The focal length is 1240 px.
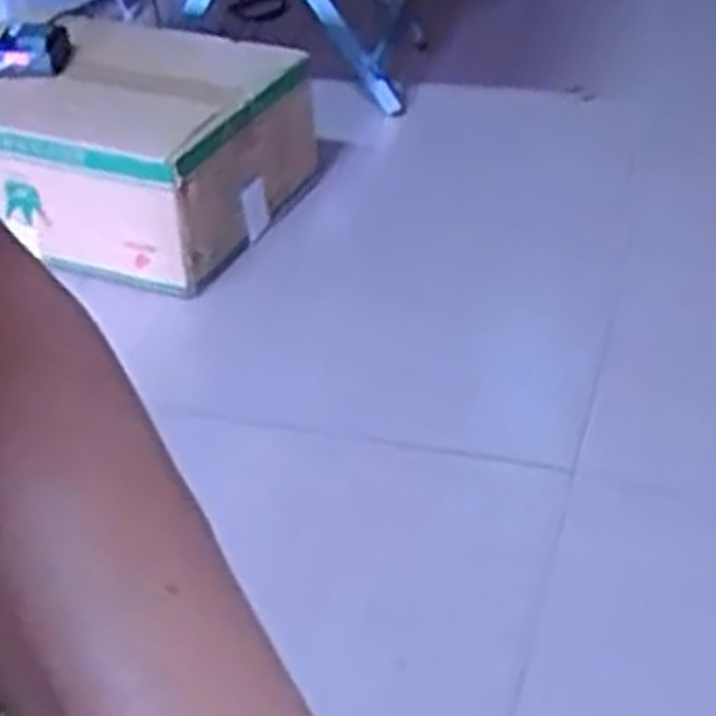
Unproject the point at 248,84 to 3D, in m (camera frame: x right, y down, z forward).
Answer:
(-0.124, -0.309, 1.395)

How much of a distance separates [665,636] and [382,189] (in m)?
0.747

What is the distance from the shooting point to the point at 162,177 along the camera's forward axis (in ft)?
4.337

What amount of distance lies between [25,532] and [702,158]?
1.482 meters

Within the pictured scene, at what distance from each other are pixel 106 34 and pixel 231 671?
4.295ft

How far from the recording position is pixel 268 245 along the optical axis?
1.746 metres

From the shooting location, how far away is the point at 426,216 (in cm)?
172.2

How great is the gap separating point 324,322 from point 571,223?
367 millimetres

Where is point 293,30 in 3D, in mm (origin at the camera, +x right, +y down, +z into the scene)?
(-101, -503, 1884)

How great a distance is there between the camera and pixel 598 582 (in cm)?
128.5

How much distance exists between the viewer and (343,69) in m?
1.722

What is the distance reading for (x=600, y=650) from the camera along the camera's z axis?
126.2 centimetres

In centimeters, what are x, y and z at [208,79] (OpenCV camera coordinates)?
(-17.2, -32.0, 142.6)

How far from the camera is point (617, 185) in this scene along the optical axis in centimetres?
169.0

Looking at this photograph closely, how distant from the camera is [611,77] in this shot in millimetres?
1779

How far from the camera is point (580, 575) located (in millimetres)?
1290

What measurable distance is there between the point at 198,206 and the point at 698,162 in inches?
28.87
